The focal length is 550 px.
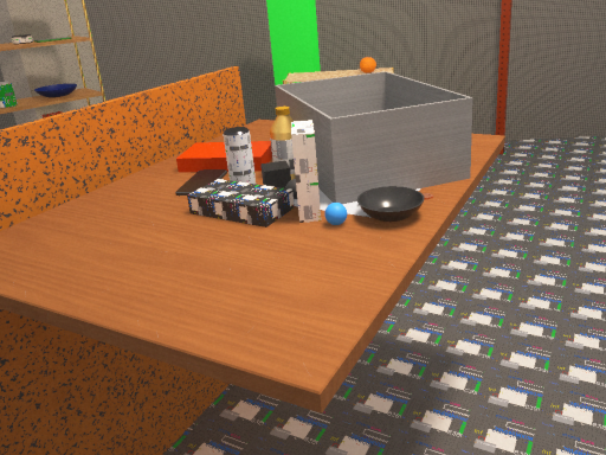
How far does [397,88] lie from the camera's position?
134.4 centimetres

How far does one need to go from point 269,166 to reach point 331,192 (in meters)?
0.156

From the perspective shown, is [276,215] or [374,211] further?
[276,215]

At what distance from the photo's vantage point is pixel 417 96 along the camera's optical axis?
125.3cm

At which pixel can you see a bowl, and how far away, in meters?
[391,202], 1.016 meters

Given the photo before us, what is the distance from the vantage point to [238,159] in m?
1.104

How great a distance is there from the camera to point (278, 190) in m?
1.041

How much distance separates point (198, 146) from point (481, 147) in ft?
2.294

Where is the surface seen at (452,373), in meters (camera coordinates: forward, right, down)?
(1.867, 0.509, 0.495)

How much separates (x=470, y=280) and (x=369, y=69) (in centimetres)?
107.3

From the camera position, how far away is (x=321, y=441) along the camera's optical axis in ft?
5.474

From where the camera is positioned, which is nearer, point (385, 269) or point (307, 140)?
point (385, 269)

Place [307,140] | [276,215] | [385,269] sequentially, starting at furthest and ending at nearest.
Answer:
1. [276,215]
2. [307,140]
3. [385,269]

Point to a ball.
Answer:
(335, 213)

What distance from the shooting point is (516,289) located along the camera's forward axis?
228.4 cm

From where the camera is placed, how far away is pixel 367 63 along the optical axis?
251.3 centimetres

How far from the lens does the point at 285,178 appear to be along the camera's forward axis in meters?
1.117

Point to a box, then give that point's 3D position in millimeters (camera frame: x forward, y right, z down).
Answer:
(305,171), at (950, 5, -98)

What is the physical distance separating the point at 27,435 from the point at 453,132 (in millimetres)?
1130

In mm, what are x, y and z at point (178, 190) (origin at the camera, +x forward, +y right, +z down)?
(1178, -264, -80)
